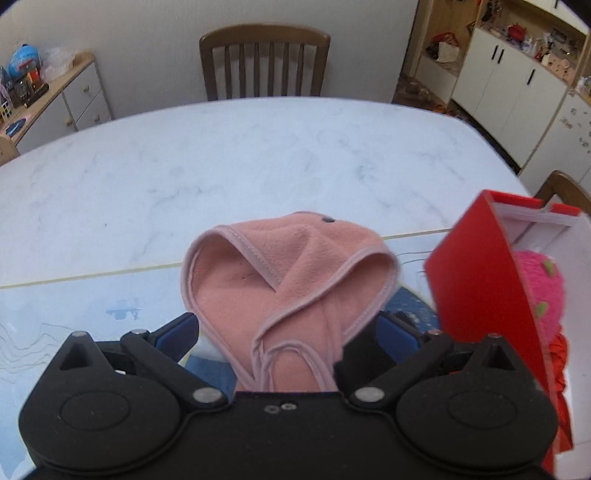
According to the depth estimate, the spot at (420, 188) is 305 millimetres from the camera.
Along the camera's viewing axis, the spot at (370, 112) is 395 millimetres out.
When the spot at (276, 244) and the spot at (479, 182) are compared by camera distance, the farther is the spot at (479, 182).
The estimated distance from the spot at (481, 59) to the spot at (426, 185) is 2213 millimetres.
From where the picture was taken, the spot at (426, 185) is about 310 millimetres away.
